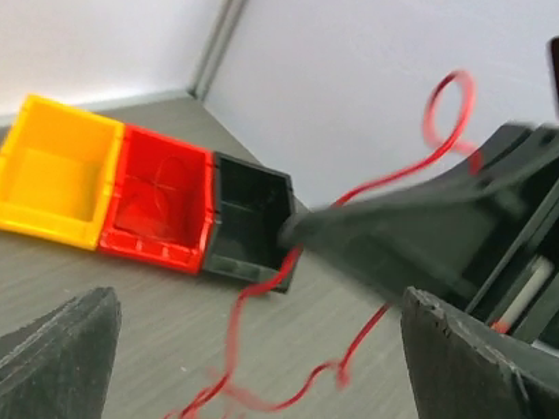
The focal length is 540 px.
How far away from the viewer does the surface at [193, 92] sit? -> about 102.3 centimetres
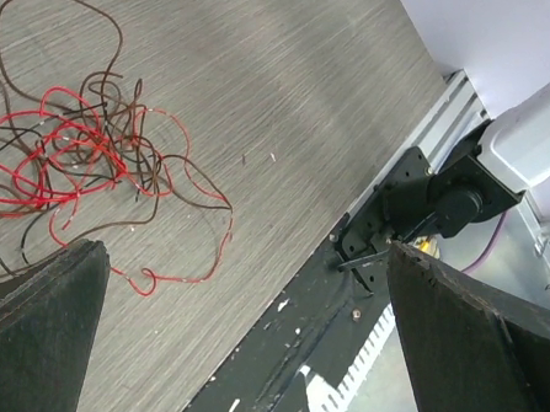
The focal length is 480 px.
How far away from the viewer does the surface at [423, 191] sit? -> about 48.9 centimetres
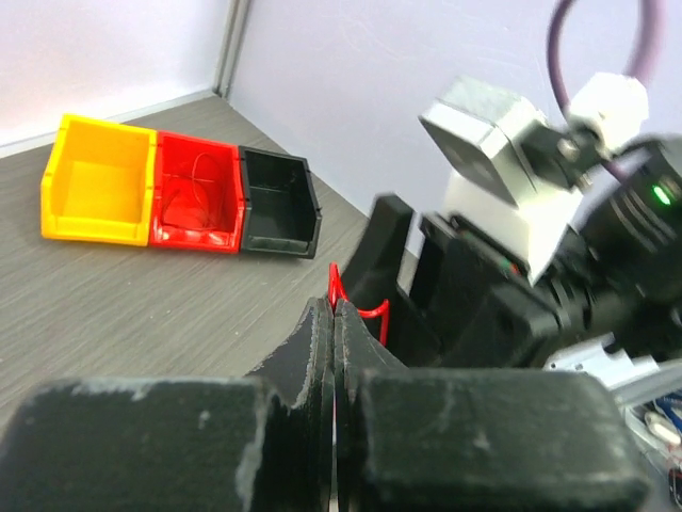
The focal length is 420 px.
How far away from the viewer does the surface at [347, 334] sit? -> about 10.6 centimetres
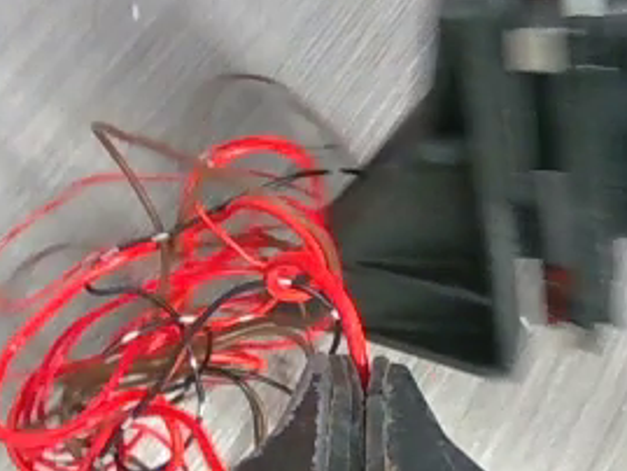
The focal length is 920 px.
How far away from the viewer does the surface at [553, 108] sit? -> about 18.9 centimetres
